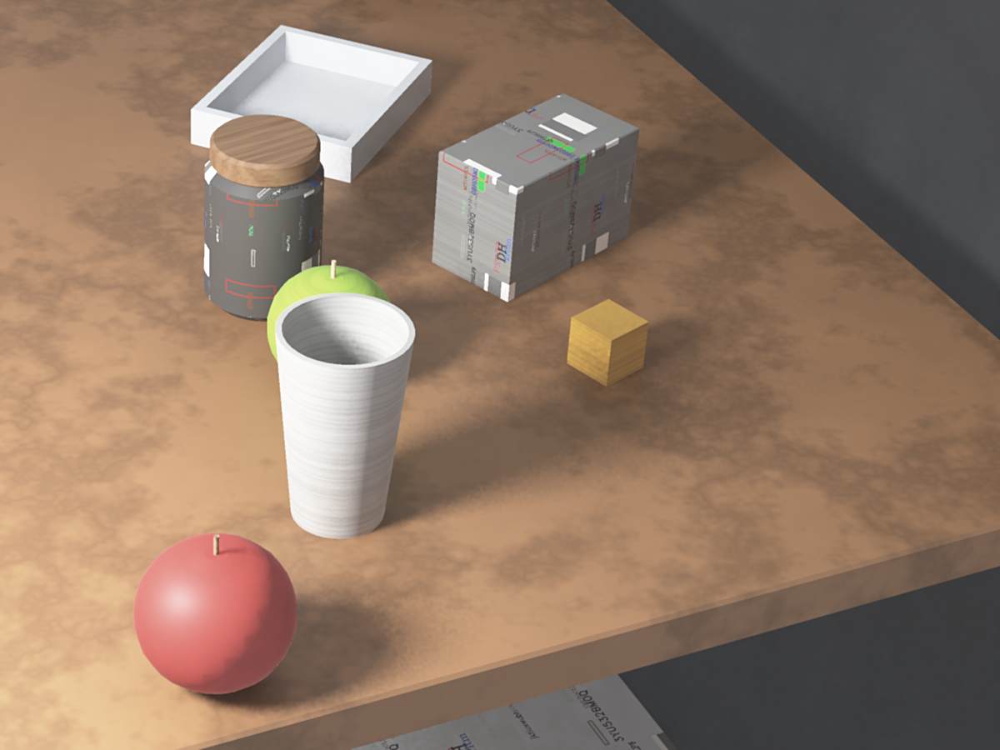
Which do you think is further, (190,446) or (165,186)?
(165,186)

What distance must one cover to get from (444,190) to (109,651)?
15.66 inches

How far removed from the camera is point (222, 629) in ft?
3.741

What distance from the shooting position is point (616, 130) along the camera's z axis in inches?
59.43

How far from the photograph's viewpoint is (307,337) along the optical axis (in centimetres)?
127.4

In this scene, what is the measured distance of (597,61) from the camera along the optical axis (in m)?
1.753

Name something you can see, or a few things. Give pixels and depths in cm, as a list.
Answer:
- jar (261, 211): 140.3 cm
- box (533, 196): 145.8 cm

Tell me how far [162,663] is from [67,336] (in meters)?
0.322

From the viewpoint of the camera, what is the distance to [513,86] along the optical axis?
1.713 m

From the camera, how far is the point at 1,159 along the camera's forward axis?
158.3 centimetres

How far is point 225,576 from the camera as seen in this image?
3.766 feet

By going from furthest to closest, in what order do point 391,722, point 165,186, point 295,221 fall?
1. point 165,186
2. point 295,221
3. point 391,722

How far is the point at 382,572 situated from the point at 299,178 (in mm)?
252

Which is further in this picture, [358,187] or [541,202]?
[358,187]

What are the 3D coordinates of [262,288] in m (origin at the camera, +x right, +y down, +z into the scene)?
(-0.133, -0.048, 1.430)

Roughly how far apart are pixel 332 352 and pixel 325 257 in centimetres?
23.5

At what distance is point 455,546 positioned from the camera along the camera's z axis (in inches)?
50.72

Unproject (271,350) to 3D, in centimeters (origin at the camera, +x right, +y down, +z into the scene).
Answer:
(-12.8, -1.4, 142.6)
